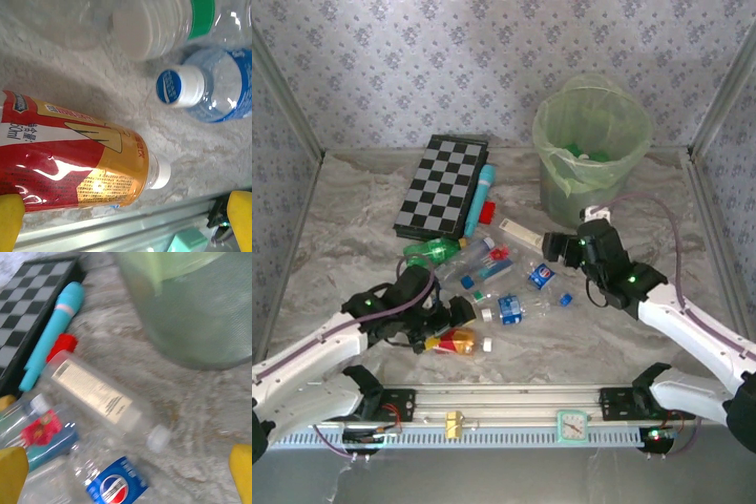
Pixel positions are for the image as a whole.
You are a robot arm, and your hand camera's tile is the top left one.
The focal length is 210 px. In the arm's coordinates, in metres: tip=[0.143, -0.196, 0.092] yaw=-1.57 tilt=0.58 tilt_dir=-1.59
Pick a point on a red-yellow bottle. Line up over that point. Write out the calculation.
Red-yellow bottle: pixel (65, 168)
Going straight down, the gripper lands at: (101, 177)
Gap right in the image ≈ -0.017 m
Gap up in the image ≈ 0.013 m
Image right, in the arm's axes = (cos(yaw), sin(yaw)) = (cos(-1.57), sin(-1.57)) = (0.001, -1.000)
Image up, in the arm's axes = (-sin(yaw), cos(yaw)) = (1.000, 0.001)
Move = gap right × image right + gap up × image up = -0.017 × (0.001, -1.000) + 0.013 × (1.000, 0.001) = (0.013, 0.017) m
Target = tip + move = (0.143, -0.196) + (0.013, 0.017) = (0.156, -0.179) m
Length of the move = √(0.013² + 0.017²) = 0.021 m
Lined up already (within 0.02 m)? 0.021 ≥ 0.02, so no
